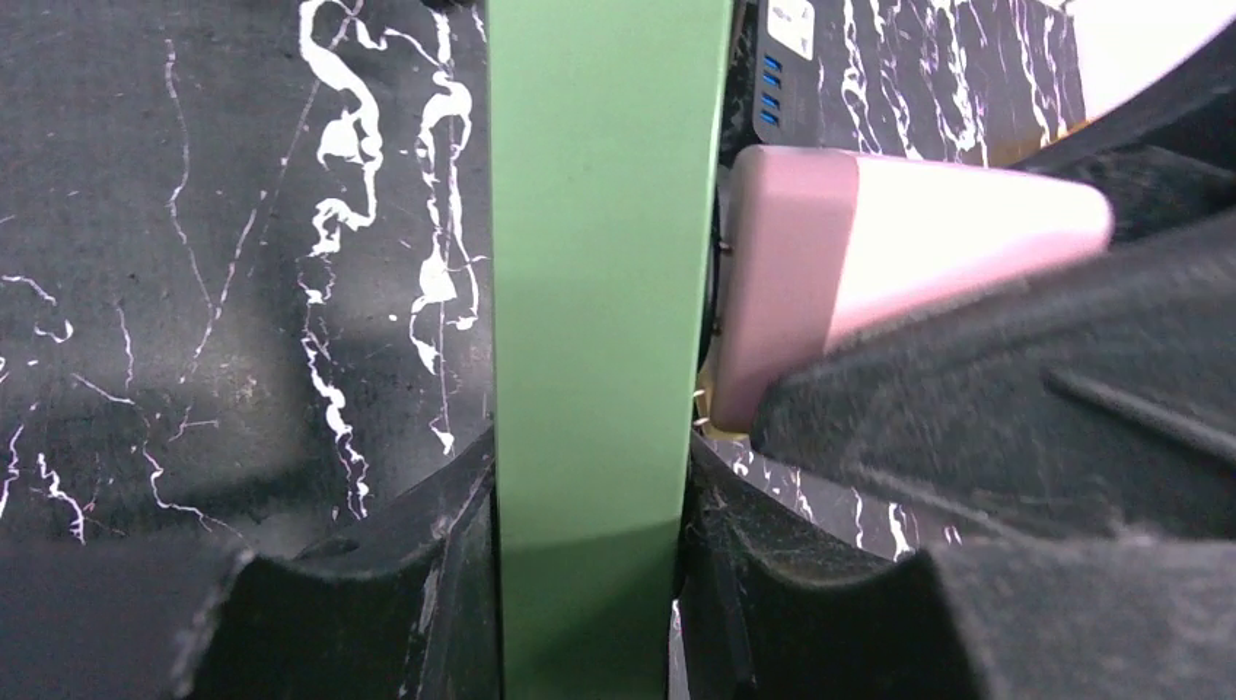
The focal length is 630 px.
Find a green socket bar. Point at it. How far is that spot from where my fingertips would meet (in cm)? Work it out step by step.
Where the fingertips would meet: pixel (596, 431), depth ≈ 14.9 cm
Green socket bar: pixel (607, 69), depth ≈ 7.8 cm
Ahead = object depth − fingertip depth = 7.8 − 14.9 = -7.1 cm
Right of the fingertips ≈ 0.2 cm
Down from the fingertips ≈ -5.3 cm
Distance = √(ahead² + right² + down²) = √((-7.1)² + 0.2² + (-5.3)²) = 8.9 cm
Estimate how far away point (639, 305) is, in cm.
8.7
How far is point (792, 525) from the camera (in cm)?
8.6
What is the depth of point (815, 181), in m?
0.090
